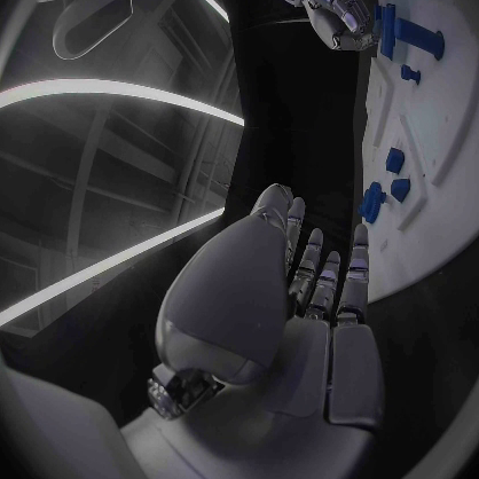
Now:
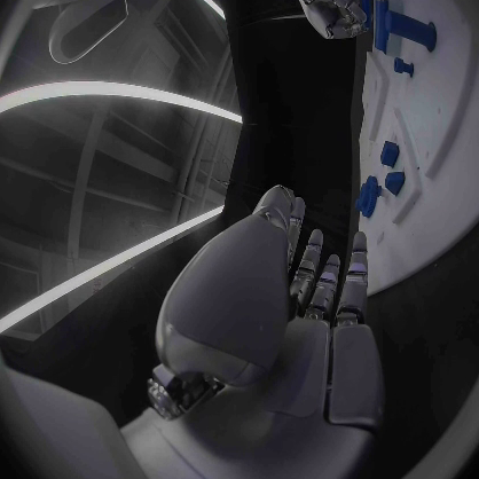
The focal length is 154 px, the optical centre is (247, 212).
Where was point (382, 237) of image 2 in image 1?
[385, 244]
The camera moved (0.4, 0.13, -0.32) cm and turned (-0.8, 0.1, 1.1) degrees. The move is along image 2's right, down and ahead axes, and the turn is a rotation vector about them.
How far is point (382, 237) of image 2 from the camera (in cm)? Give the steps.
Same point in image 1: (385, 244)
Lens distortion: too large to triangulate
Estimated depth ≈ 15.4 cm
